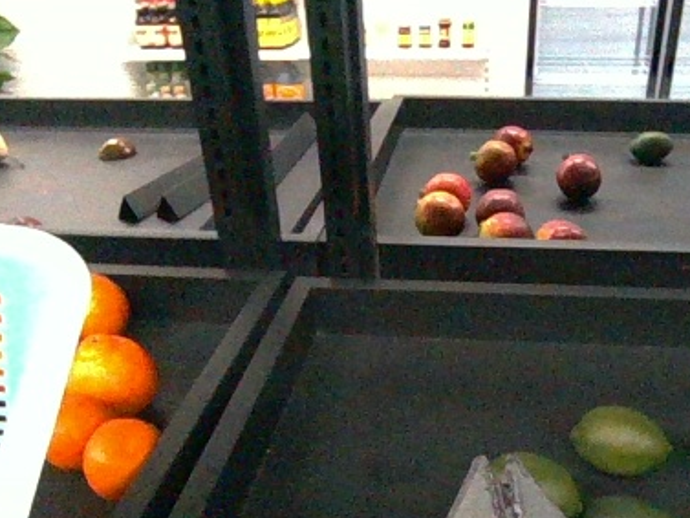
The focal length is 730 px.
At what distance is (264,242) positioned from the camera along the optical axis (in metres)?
0.929

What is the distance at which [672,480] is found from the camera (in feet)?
2.095

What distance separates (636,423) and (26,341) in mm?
536

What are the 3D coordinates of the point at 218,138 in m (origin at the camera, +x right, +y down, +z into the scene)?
(-0.144, -0.139, 0.878)

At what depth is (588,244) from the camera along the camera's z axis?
0.903 m

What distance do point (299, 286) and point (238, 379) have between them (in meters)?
0.176

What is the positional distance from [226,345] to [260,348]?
0.037 meters

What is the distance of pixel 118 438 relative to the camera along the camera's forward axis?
68.5 cm

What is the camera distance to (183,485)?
63.8cm

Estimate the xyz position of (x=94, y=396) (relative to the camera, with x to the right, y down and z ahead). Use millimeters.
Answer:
(-255, 142, 765)

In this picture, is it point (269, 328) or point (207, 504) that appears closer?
point (207, 504)

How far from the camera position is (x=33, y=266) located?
341 mm

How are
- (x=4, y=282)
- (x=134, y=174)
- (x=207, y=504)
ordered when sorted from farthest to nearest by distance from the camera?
1. (x=134, y=174)
2. (x=207, y=504)
3. (x=4, y=282)

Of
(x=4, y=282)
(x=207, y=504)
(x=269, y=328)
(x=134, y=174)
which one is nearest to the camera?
(x=4, y=282)

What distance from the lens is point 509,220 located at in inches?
40.92

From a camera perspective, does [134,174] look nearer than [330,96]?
No

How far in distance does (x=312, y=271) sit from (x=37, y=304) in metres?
0.627

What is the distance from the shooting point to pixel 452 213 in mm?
1092

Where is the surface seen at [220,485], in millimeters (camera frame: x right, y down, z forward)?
(-105, 192, 617)

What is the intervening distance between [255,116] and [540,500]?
81.7 cm

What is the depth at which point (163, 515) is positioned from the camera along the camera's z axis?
597 millimetres

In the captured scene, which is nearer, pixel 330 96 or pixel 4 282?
pixel 4 282

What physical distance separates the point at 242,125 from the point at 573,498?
54.5 centimetres
